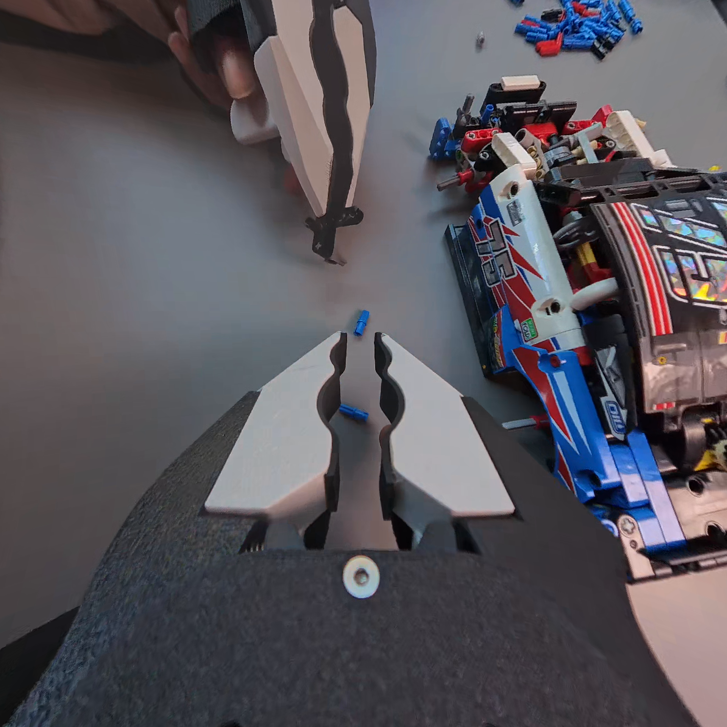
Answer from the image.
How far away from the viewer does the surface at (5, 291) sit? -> ~6.7 in
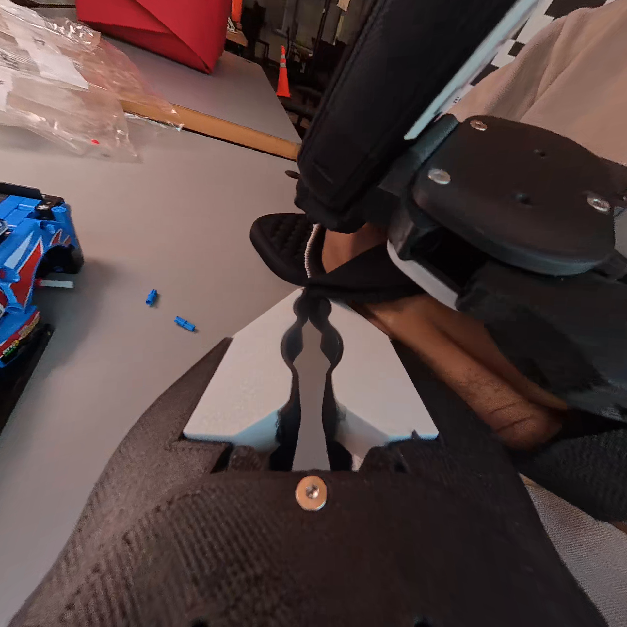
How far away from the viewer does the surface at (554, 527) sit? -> ~5.9 in
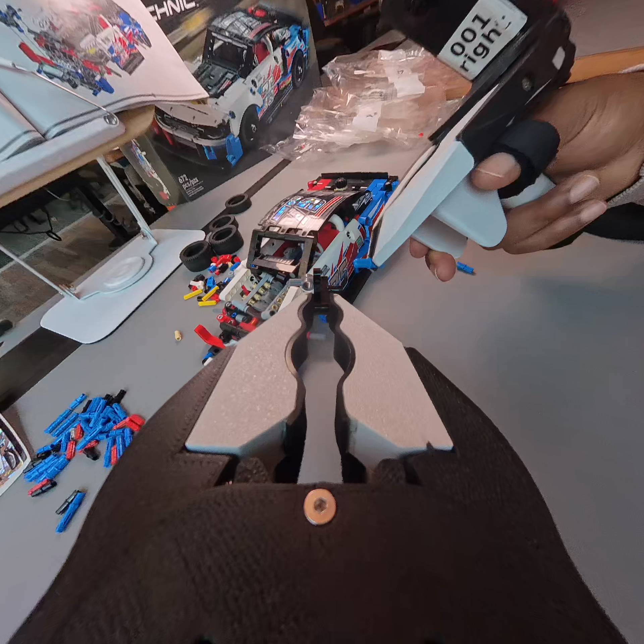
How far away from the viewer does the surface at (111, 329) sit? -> ~12.9 in
